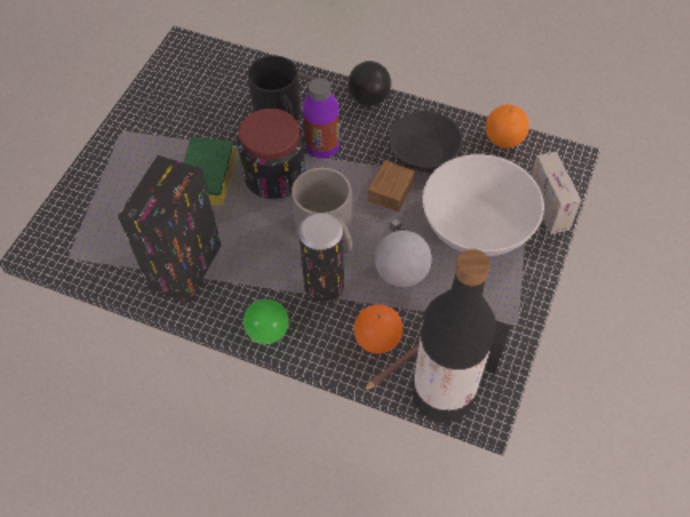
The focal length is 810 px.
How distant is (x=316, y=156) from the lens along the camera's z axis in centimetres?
120.2

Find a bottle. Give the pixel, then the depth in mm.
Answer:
[455, 343], 814 mm

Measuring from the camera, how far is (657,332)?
1.942 m

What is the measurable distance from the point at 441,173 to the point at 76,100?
158.1cm

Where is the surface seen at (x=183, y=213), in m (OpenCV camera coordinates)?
(-0.192, -0.053, 0.969)

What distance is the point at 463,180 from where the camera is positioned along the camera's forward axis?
1148 millimetres

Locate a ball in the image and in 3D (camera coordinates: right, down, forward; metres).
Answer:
[266,320], at (-0.096, 0.077, 0.996)

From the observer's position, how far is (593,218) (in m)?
2.128

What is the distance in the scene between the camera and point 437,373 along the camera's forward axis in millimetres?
872

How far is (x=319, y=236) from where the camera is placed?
3.165 ft

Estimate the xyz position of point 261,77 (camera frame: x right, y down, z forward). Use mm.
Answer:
(-125, -271, 1234)

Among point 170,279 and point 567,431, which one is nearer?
point 170,279

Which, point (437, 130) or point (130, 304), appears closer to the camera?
point (130, 304)

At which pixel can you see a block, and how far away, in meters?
[391,186], 1.141 meters

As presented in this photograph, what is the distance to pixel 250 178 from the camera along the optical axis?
44.69 inches

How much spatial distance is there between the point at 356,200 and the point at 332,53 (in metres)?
1.414

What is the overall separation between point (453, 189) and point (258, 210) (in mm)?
277

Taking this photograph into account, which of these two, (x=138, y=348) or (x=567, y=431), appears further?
(x=138, y=348)

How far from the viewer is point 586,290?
6.588 feet

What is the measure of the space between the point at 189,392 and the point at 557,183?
109.3 cm
